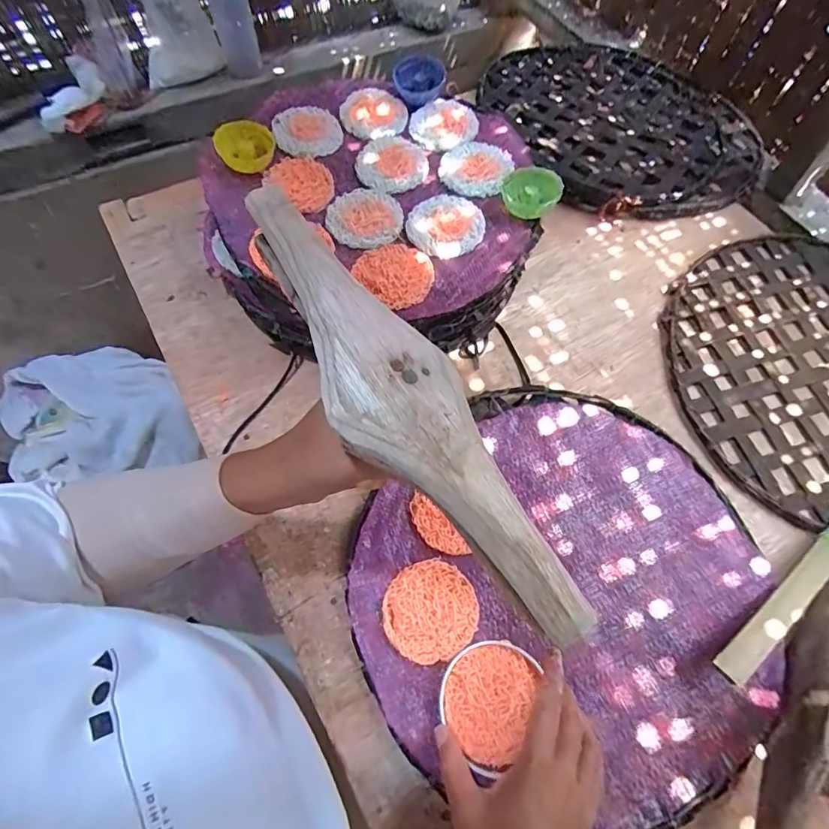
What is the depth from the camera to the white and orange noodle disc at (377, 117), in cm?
56.8
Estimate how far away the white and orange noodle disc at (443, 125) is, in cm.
55.9
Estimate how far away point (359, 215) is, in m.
0.49
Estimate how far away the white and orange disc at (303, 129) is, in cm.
54.6
